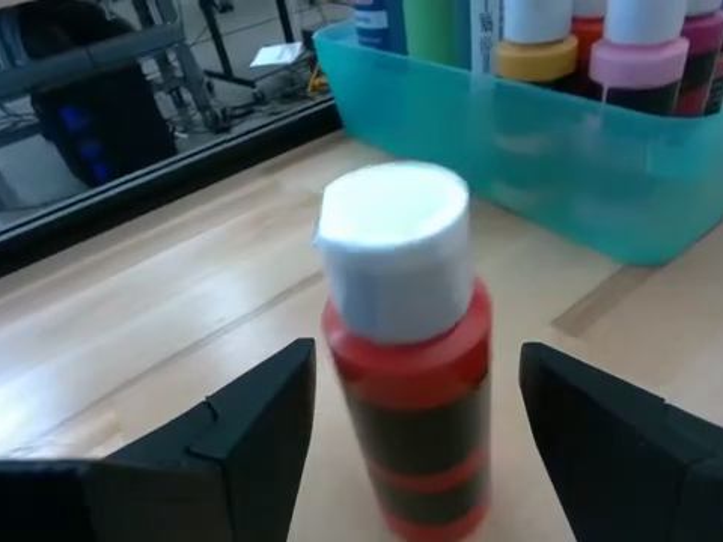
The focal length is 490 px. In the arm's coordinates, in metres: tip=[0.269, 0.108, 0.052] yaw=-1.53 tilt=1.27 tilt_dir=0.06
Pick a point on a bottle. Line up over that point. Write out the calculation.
Bottle: pixel (405, 393)
Spot straight below the gripper: (419, 360)
Error right in the image ≈ -0.003 m
Error up in the image ≈ -0.020 m
Image right, in the arm's axes = (cos(yaw), sin(yaw)) = (cos(-1.53), sin(-1.53)) = (0.041, -0.999)
Image up, in the arm's axes = (-sin(yaw), cos(yaw)) = (0.999, 0.041)
Move = error right * image right + error up * image up = -0.003 * (0.041, -0.999) + (-0.020) * (0.999, 0.041) = (-0.020, 0.002) m
Target = tip + move = (0.269, 0.108) + (-0.020, 0.002) = (0.249, 0.110) m
Distance to move = sqrt((-0.020)^2 + 0.002^2) = 0.02010 m
Lined up before moving (within 0.02 m)? 0.02010 >= 0.02, so no
